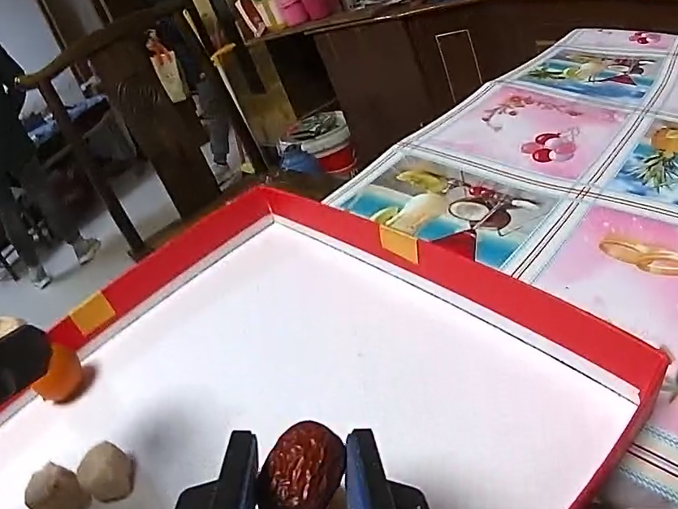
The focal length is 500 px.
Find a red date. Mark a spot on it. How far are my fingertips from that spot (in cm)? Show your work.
Where the fingertips would meet: pixel (301, 459), depth: about 12.9 cm
Red date: pixel (301, 474), depth: about 10.8 cm
Ahead = object depth - fingertip depth = 10.8 - 12.9 = -2.1 cm
Right of the fingertips: about 0.0 cm
Down from the fingertips: about -0.2 cm
Distance = sqrt(ahead^2 + right^2 + down^2) = sqrt((-2.1)^2 + 0.0^2 + (-0.2)^2) = 2.1 cm
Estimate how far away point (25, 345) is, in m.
0.147
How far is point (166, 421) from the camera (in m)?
0.218
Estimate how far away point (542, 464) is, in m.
0.144
